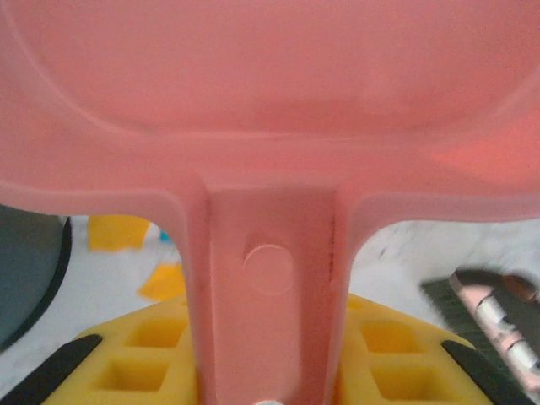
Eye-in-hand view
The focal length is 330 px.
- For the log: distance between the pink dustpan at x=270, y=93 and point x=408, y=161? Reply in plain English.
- About 1.4in.
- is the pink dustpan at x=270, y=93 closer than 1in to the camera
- No
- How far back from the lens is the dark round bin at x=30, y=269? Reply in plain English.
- Close to 10.0in.
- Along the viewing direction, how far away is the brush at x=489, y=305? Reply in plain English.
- About 12.5in from the camera.
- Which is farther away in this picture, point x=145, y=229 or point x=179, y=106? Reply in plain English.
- Point x=145, y=229 is further away.
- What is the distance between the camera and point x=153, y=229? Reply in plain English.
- Point x=153, y=229 sits about 14.1in away.
